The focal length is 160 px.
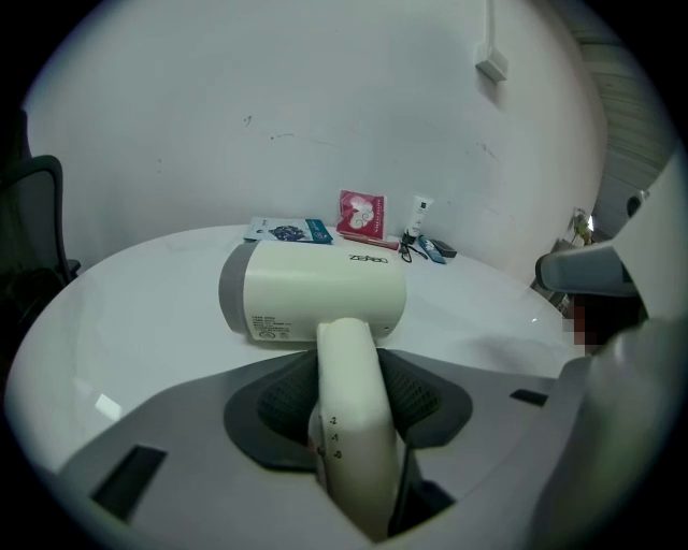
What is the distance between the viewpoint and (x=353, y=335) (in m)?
0.090

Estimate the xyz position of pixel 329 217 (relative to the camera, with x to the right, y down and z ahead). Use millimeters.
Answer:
(-35, -125, 354)

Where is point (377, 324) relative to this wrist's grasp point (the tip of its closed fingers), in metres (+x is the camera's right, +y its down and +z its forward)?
(0.014, -0.019, -0.007)

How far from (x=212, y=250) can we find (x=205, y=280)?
0.075 meters

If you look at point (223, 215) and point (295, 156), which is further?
point (223, 215)

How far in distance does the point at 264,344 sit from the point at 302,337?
0.135 ft

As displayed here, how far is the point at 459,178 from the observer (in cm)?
33.5

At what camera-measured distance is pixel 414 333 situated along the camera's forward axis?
15.4cm

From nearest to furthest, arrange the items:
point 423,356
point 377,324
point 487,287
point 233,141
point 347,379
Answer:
point 347,379 → point 377,324 → point 423,356 → point 233,141 → point 487,287

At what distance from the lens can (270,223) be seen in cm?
28.9

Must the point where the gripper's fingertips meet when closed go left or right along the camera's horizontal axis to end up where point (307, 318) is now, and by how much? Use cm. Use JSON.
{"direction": "left", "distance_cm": 3.0}

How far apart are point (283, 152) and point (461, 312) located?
420 millimetres

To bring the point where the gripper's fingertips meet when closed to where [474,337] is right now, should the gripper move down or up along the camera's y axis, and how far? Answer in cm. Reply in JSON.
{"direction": "down", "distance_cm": 2.6}

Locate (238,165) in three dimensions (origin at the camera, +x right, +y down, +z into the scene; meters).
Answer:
(-0.221, -0.222, 0.264)

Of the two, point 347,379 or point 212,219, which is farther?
point 212,219

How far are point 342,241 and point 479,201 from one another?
433mm

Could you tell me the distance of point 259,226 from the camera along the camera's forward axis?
0.273 meters

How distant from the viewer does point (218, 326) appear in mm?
116

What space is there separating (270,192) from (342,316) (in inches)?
12.90

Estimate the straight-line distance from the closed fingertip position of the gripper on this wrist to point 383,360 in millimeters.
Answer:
27

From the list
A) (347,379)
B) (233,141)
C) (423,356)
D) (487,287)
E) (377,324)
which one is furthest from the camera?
(487,287)

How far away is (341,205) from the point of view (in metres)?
0.331

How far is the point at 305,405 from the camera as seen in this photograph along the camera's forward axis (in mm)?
73

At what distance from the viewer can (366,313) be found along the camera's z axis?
99 millimetres

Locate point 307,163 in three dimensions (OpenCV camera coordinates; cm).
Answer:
(-7.5, -22.2, 28.9)

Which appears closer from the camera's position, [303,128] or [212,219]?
[303,128]

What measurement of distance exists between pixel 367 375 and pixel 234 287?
9.0 cm
